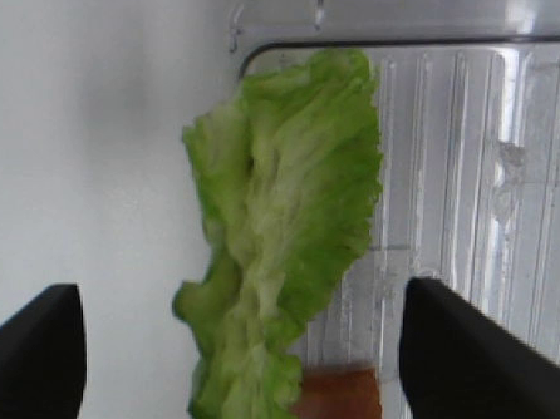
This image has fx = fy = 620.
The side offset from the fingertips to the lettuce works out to 0.012 meters to the right.
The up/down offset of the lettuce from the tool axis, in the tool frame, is 0.016 meters up.
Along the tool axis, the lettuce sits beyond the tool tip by 0.051 meters.
